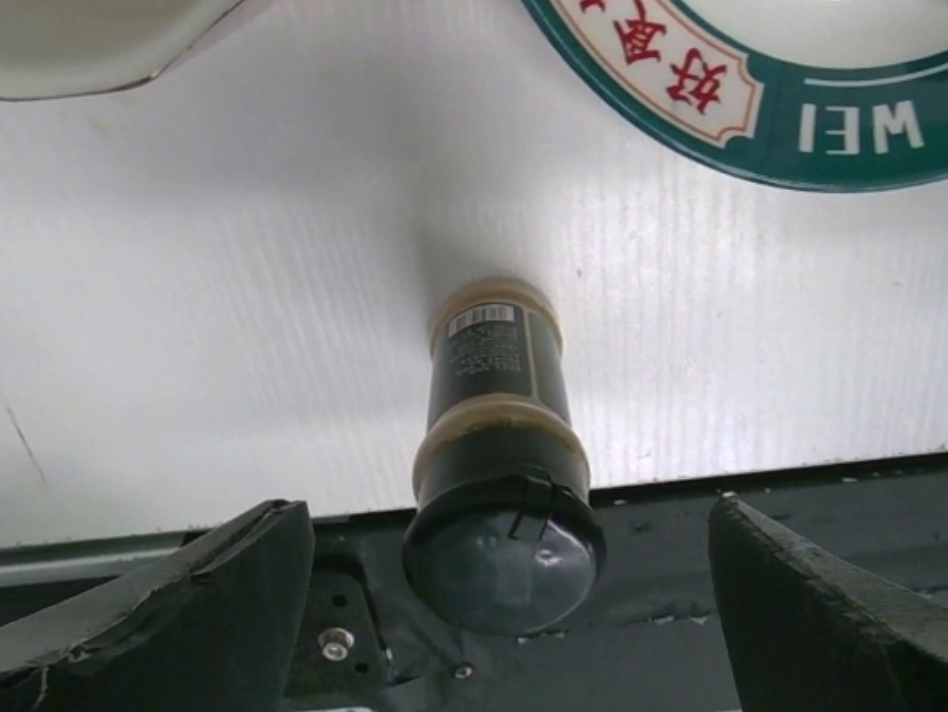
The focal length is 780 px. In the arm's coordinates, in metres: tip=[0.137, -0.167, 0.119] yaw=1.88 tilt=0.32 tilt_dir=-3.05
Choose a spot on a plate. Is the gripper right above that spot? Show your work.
Plate: at (829, 88)
Spot straight below the gripper: (506, 518)
Offset right in the picture ≈ 0.086 m
Offset up in the picture ≈ 0.063 m
Picture right, in the arm's axes = (cos(yaw), sin(yaw)) = (cos(1.88), sin(1.88)) = (-0.304, 0.953)
Picture up, in the arm's axes = (-sin(yaw), cos(yaw)) = (-0.953, -0.304)
Move = offset right * picture right + offset up * picture up = 0.086 * (-0.304, 0.953) + 0.063 * (-0.953, -0.304) = (-0.086, 0.063) m
Target = tip + move = (0.137, -0.167) + (-0.086, 0.063) = (0.051, -0.104) m
Distance to move = sqrt((-0.086)^2 + 0.063^2) = 0.107 m
Lined up (within 0.02 m)? 0.107 >= 0.02, so no
